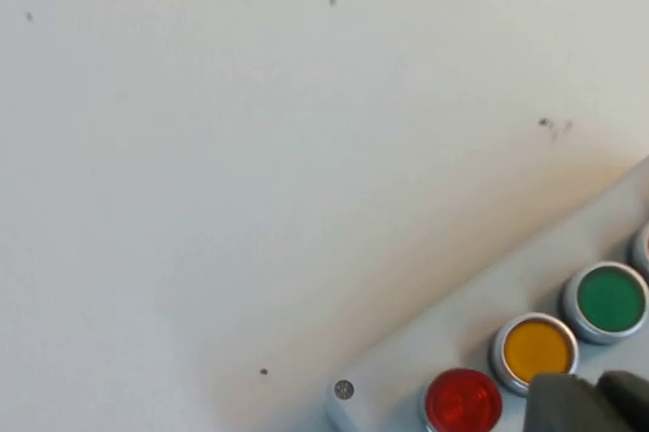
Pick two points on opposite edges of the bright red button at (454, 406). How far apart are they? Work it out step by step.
Real span ≈ 2.6 cm
Opposite edges: (423, 406), (501, 406)
Span in pixels = 501 − 423 = 78 px
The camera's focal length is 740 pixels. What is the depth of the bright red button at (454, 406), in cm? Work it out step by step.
Distance = focal length × real span / span in pixels = 740 × 2.6 / 78 = 24.7 cm
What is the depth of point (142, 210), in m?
0.36
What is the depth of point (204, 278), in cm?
35.2
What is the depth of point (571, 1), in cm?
38.2
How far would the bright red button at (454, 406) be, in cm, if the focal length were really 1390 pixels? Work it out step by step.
Distance = focal length × real span / span in pixels = 1390 × 2.6 / 78 = 46.3 cm
